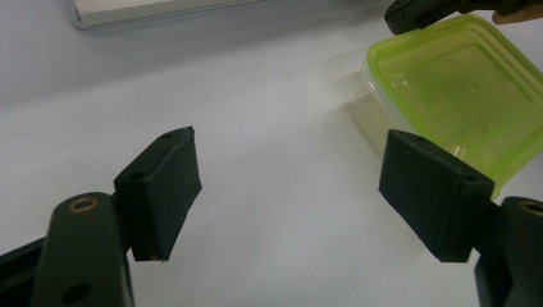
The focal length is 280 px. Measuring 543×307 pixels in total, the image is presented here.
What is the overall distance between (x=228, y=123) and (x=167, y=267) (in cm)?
9.3

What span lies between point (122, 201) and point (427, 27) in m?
0.224

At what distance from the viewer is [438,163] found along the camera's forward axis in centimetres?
8.1

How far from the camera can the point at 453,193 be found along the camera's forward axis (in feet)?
0.249

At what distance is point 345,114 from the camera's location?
0.215 meters

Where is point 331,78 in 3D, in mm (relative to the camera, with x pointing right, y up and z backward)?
(49, 62, -227)

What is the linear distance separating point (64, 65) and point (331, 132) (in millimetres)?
178

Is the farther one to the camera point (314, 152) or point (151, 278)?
point (314, 152)

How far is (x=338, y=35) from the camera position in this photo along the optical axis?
0.255 meters

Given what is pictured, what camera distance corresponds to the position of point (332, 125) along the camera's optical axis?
206 millimetres

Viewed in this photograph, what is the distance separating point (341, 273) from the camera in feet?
0.526

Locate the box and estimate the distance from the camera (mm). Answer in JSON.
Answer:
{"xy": [461, 96], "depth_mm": 192}

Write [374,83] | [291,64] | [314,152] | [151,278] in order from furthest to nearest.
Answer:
1. [291,64]
2. [314,152]
3. [374,83]
4. [151,278]

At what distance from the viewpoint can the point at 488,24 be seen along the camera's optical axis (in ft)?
0.734

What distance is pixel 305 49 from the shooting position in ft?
0.768

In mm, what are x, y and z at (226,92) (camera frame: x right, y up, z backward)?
(-32, 42, -193)

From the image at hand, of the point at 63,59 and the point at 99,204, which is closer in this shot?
the point at 99,204

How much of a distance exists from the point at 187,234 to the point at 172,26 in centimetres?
15.3
